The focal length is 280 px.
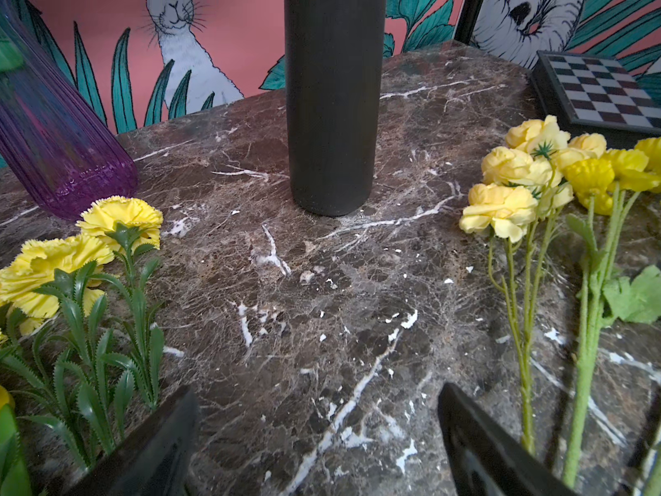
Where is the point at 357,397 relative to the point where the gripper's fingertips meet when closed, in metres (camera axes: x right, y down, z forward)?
(0.025, 0.058, 0.118)

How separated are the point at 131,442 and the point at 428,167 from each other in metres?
0.394

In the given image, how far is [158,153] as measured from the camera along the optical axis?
15.38 inches

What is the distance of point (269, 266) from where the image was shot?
28.2 cm

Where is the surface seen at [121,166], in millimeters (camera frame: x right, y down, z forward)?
(-245, -89, 310)

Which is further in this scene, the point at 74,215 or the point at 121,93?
the point at 121,93

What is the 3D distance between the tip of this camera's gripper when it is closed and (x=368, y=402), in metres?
0.136

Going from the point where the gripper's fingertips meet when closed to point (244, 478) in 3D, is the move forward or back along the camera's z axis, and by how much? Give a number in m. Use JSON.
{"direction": "forward", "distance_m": 0.087}

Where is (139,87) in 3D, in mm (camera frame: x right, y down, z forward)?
(-311, -244, 428)

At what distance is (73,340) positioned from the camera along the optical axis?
0.203m

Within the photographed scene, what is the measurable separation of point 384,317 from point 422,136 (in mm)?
294

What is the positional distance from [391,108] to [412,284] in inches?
12.99

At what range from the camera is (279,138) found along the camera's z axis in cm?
42.0

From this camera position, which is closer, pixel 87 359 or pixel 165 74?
pixel 87 359

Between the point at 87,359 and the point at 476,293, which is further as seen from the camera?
the point at 476,293

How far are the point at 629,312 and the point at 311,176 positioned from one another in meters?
0.303

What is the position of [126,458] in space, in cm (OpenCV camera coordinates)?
(-4.8, 4.6, 6.4)

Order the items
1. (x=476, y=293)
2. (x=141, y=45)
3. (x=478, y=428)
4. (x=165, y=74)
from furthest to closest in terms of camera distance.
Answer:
(x=165, y=74) → (x=141, y=45) → (x=476, y=293) → (x=478, y=428)

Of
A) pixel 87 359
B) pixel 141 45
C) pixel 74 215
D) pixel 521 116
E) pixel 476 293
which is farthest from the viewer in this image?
pixel 521 116

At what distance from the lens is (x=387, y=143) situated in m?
0.416

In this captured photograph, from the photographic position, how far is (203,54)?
0.451 metres

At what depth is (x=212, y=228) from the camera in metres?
0.310

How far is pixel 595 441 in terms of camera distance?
0.206 metres

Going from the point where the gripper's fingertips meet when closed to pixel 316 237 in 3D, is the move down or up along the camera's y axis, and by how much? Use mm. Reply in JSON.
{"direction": "up", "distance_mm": 60}

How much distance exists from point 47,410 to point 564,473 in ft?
1.180

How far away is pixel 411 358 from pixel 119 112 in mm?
543

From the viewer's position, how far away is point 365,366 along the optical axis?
0.229 metres
